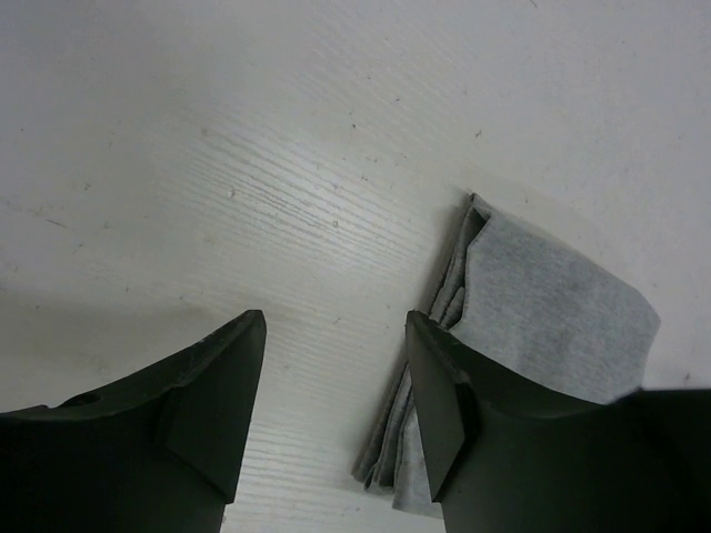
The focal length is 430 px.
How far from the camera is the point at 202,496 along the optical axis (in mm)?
92

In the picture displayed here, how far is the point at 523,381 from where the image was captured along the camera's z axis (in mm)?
85

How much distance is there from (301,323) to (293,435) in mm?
53

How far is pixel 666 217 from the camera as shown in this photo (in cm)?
34.5

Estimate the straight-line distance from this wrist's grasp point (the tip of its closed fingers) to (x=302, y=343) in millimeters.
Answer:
54

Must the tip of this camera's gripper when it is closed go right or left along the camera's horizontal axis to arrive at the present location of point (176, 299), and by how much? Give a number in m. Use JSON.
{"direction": "left", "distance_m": 0.062}

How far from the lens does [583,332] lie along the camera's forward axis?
0.253 metres

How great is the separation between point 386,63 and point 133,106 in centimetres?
11.4

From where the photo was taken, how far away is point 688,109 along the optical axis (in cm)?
34.4

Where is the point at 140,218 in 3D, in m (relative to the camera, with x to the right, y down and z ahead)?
(-0.077, -0.020, 0.160)

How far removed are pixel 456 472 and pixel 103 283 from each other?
0.445 feet

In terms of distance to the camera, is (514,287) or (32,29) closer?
(32,29)

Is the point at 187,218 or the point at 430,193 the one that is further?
the point at 430,193

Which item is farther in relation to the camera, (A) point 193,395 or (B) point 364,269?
(B) point 364,269

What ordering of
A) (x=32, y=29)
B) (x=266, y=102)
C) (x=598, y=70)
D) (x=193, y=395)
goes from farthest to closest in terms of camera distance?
1. (x=598, y=70)
2. (x=266, y=102)
3. (x=32, y=29)
4. (x=193, y=395)

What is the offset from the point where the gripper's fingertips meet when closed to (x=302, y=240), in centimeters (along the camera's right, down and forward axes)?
(-1.5, -3.1, 4.4)

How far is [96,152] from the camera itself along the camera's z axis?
0.151 metres

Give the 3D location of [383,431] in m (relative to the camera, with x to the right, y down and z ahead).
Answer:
(0.019, 0.081, 0.221)

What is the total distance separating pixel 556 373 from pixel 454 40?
0.192 meters

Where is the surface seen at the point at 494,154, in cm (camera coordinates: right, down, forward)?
(8.4, -6.7, 24.5)

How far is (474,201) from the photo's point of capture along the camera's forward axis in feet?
0.760

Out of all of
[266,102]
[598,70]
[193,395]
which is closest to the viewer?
[193,395]

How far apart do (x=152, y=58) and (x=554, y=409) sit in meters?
0.169

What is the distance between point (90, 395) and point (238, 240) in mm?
106

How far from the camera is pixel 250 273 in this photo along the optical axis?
18.3 cm

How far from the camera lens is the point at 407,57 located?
20.9 cm

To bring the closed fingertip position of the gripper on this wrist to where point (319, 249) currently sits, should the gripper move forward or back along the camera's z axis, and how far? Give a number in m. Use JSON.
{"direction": "forward", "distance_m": 0.048}
